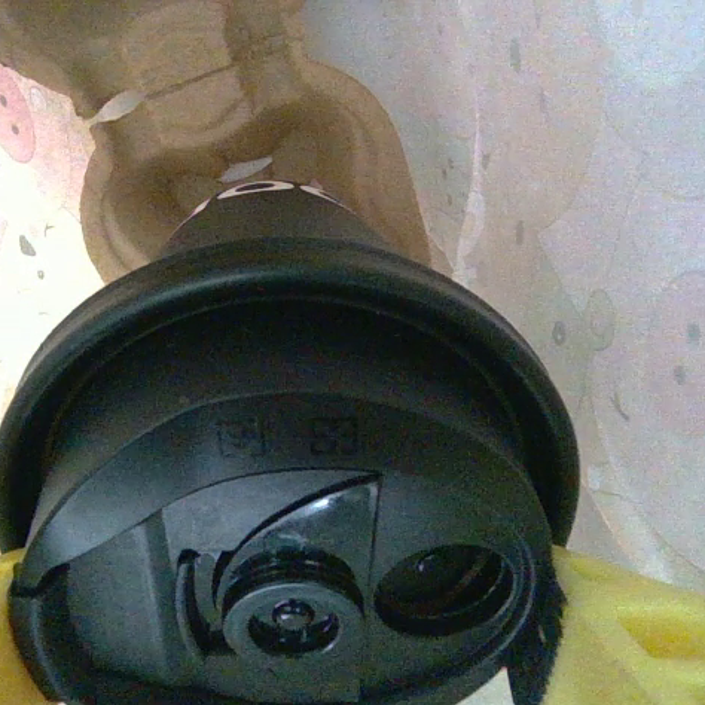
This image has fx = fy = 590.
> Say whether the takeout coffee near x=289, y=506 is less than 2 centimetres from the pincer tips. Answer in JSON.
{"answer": false}
